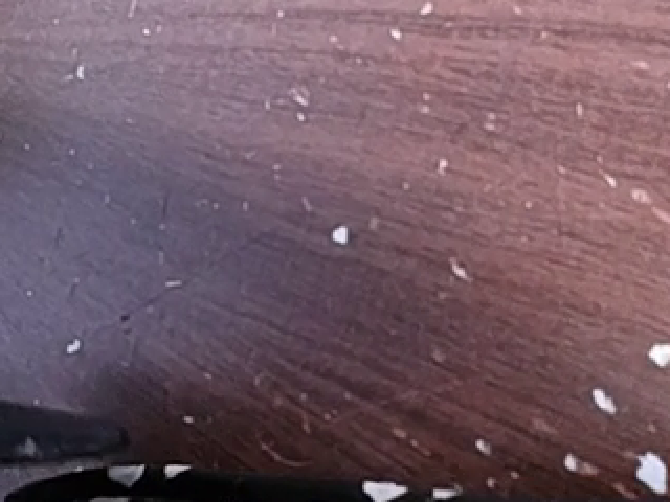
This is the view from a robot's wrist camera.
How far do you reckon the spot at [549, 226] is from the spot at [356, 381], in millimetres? The distance is about 38 mm.
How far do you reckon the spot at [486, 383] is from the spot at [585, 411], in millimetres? The distance is about 15 mm.
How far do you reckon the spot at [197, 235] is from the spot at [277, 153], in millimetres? The distance is about 23 mm.
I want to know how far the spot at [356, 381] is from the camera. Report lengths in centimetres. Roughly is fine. I'd say 11 cm.
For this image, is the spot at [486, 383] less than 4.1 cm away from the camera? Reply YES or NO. NO
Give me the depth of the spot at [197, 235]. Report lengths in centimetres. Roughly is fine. About 14 cm from the camera.
